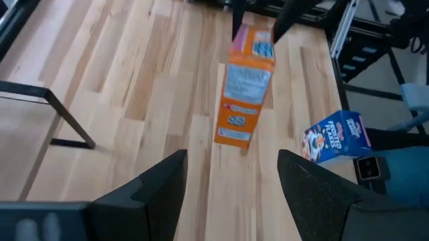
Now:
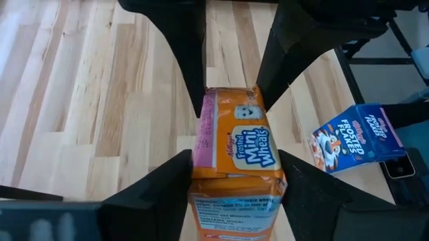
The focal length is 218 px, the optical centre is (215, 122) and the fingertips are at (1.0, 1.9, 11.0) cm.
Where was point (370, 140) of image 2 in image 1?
[347, 137]
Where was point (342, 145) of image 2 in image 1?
[325, 141]
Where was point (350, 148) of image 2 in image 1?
[331, 143]
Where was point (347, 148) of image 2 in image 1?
[329, 144]
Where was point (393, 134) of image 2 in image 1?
[365, 136]
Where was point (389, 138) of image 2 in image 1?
[361, 138]
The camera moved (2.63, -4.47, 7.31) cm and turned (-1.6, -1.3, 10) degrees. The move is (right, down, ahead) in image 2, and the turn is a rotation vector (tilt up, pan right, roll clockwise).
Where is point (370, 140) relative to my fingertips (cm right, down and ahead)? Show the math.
Match in image 1: (347, 137)
Lens distortion: small
With the camera's turn undone = (347, 137) rotated by (1.6, 1.3, -10) degrees = (354, 107)
Parallax in y = 107 - 140 = -33 px
Pixels from centre = 107 - 122 = -15 px
Depth = (focal length · move down - pixels from centre · move ahead) / parallax = (218 · (-4.47) - (-15) · 7.31) / (-33) = (-974.46 - (-109.65)) / (-33) = -864.81 / (-33) = 26.2 cm
Right of the camera ≈ 18.8 cm
Down from the camera ≈ 2.2 cm
Offset = (right, down, depth) - fingertips = (18.8, 2.2, 26.2) - (1.0, 1.9, 11.0) = (17.8, 0.3, 15.2) cm
Would the fingertips close on that exact spot? no
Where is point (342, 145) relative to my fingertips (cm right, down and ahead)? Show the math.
Match in image 1: (325, 141)
Lens distortion: small
With the camera's turn undone = (325, 141) rotated by (1.6, 1.3, -10) degrees = (332, 115)
Parallax in y = 115 - 145 = -30 px
Pixels from centre = 115 - 122 = -7 px
Depth = (focal length · move down - pixels from centre · move ahead) / parallax = (218 · (-4.47) - (-7) · 7.31) / (-30) = (-974.46 - (-51.17)) / (-30) = -923.29 / (-30) = 30.8 cm
Right of the camera = (x - centre x) · depth / focal length = (342 - 215) · 30.8 / 218 = 17.9 cm
Down from the camera = (y - centre y) · depth / focal length = (145 - 122) · 30.8 / 218 = 3.2 cm
Offset = (right, down, depth) - fingertips = (17.9, 3.2, 30.8) - (1.0, 1.9, 11.0) = (16.9, 1.3, 19.8) cm
Would the fingertips close on that exact spot? no
